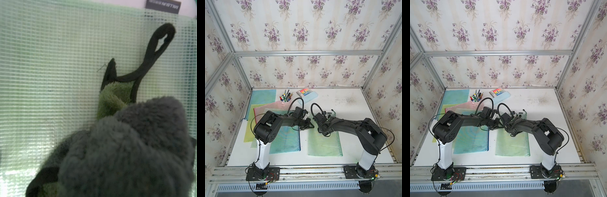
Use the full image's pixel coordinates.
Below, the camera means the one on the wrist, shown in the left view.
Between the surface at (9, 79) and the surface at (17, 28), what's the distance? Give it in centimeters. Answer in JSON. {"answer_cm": 4.5}
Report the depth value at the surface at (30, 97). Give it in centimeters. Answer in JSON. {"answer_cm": 10.6}
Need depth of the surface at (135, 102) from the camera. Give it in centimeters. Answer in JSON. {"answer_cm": 11.2}
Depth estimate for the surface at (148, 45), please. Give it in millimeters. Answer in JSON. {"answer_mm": 114}
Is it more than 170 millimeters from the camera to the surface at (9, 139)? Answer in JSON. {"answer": false}
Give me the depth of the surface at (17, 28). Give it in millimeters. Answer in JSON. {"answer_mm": 105}
